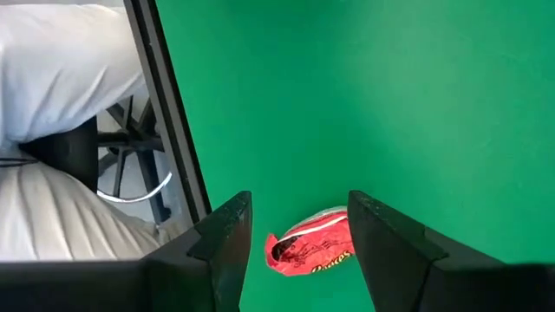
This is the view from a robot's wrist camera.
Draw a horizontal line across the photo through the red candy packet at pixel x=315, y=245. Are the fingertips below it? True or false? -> False
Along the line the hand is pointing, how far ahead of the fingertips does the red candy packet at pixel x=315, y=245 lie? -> 0.044 m
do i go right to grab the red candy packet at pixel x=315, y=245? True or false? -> True
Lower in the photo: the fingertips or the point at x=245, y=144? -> The fingertips
